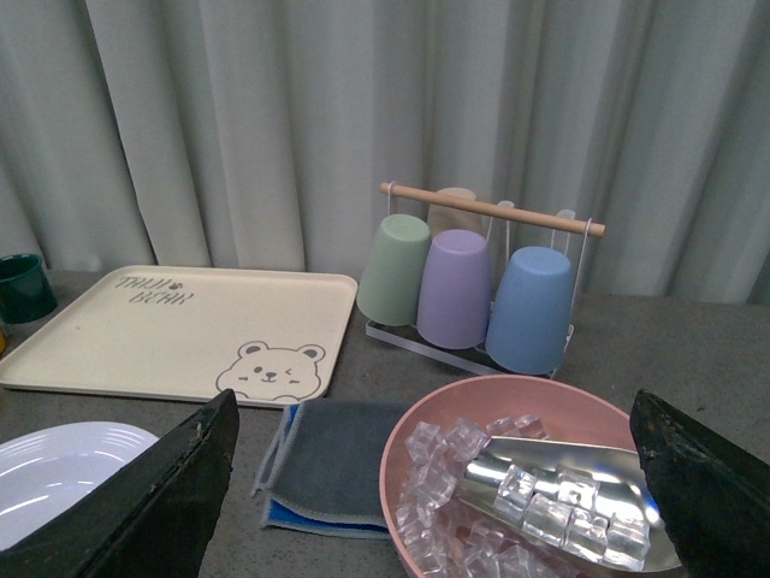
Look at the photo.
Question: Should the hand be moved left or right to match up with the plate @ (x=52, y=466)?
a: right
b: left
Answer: b

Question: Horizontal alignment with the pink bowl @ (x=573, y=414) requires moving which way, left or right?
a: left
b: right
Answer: b

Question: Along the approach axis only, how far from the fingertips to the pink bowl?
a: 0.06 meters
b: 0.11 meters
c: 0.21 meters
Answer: c

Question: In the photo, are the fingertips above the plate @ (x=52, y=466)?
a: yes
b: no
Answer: a

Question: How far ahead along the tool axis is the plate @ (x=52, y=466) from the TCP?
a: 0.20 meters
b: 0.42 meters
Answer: a

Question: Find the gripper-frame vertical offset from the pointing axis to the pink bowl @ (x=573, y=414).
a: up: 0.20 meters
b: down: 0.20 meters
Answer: b

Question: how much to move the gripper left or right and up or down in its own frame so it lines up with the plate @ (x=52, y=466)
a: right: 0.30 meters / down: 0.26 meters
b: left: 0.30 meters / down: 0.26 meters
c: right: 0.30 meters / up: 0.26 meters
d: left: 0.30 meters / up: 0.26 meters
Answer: b

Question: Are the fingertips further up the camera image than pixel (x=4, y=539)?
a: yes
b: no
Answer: a

